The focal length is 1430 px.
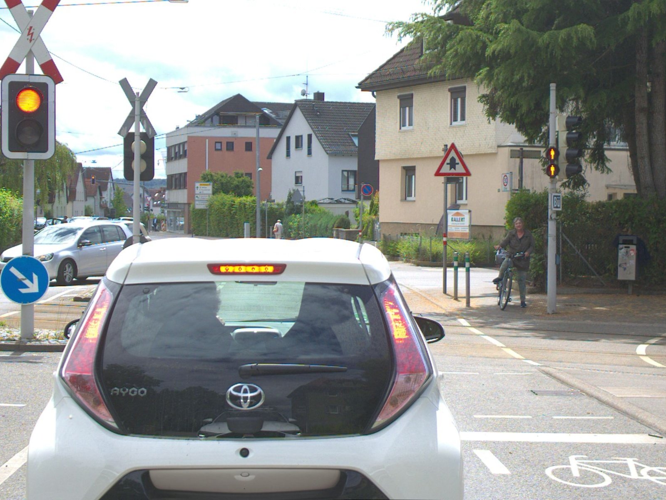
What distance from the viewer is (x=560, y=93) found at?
86.7ft

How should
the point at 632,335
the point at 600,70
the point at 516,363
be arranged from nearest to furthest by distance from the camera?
the point at 516,363, the point at 632,335, the point at 600,70

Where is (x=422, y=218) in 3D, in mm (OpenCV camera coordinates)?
(3533, -1241, 56342)

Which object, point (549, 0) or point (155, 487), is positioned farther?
point (549, 0)

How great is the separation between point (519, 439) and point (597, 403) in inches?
110

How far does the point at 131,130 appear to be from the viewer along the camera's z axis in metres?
29.7

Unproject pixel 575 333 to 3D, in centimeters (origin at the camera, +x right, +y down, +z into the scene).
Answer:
(385, 131, 2268)

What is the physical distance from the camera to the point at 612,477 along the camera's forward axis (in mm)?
9108

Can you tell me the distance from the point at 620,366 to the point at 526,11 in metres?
10.3

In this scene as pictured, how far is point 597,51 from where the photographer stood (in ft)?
85.8

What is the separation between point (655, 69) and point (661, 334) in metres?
7.44

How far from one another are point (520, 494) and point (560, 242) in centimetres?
2079

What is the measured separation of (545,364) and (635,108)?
41.1 feet

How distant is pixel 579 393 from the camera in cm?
1427

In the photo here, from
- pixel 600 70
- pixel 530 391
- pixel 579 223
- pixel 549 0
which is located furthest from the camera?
pixel 579 223

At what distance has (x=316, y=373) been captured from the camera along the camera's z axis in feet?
16.7

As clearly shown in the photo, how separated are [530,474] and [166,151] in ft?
71.3

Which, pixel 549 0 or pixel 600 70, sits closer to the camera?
pixel 549 0

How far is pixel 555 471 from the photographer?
918 cm

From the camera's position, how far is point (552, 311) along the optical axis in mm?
25826

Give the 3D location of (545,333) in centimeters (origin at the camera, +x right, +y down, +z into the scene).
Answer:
(336, 131, 2261)

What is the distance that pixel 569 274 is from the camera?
2900 cm

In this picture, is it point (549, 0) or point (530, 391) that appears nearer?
point (530, 391)
